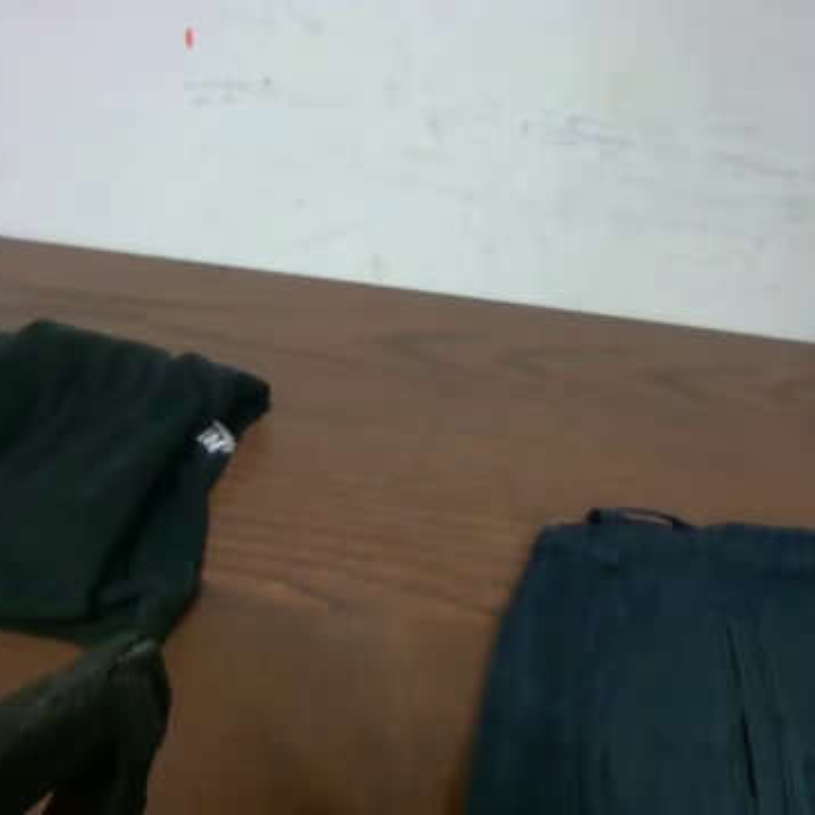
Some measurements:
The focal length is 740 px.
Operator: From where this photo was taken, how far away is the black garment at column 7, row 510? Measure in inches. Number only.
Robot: 11.8
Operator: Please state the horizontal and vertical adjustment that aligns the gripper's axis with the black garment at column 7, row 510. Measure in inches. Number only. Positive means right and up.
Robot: [-8.2, -3.8]
